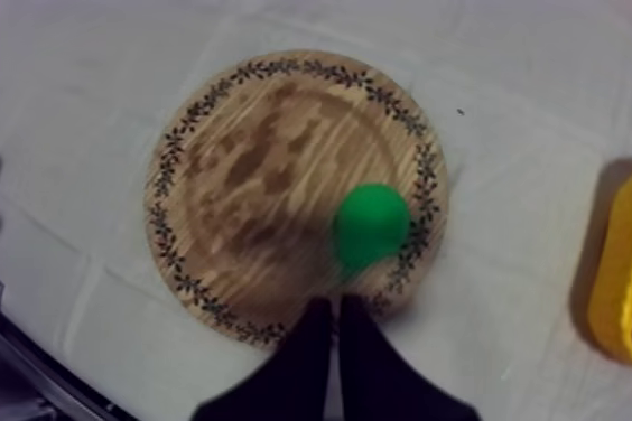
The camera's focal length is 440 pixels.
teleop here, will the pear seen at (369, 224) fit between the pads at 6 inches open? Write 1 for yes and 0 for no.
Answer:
1
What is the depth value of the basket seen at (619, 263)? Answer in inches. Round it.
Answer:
13 inches
